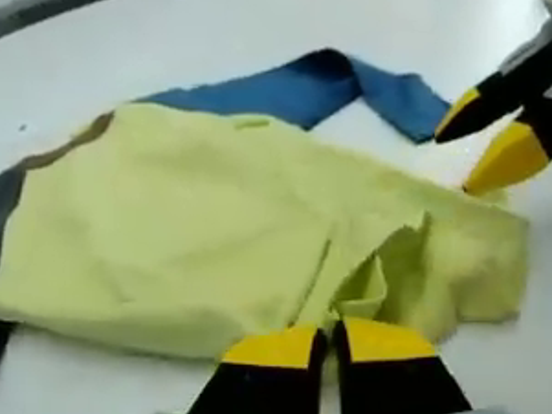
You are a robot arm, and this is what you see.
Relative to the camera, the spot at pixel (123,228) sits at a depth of 25 cm.
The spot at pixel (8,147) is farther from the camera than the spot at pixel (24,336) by 15 cm.
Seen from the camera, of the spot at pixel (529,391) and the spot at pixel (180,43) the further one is the spot at pixel (180,43).
